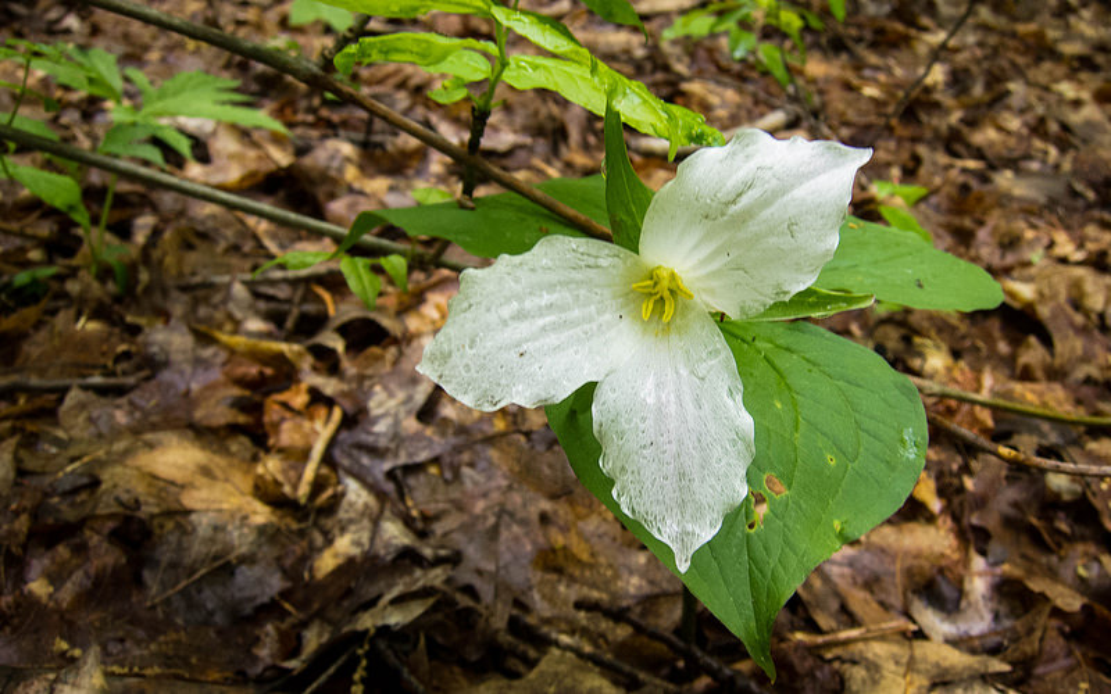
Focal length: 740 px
Input: Measure how far the dead stick at (853, 635) and the white petal at (677, 432) are from each other. Report lengths in m.
Output: 0.208 m
Input: Can you tell how far the surface at (18, 526) is from the camera (m)?
Output: 0.296 m
Input: If I'm looking through this camera, how far away is the dead stick at (853, 635) (m)?
Output: 0.322 m
